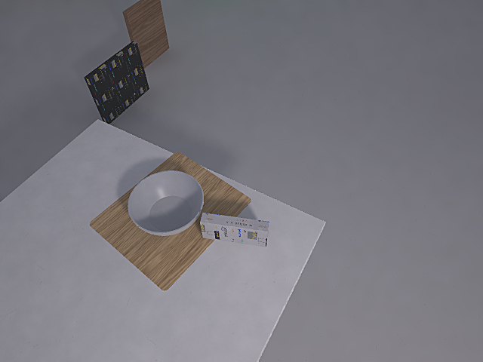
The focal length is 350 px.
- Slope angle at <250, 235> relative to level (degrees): 90
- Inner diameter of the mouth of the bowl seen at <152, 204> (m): 0.19
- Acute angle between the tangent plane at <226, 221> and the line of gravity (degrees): 89
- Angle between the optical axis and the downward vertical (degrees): 37
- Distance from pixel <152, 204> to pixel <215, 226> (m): 0.22
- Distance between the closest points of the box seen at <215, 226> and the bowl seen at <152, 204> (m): 0.01
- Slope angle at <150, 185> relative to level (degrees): 63
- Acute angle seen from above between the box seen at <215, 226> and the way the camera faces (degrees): 80
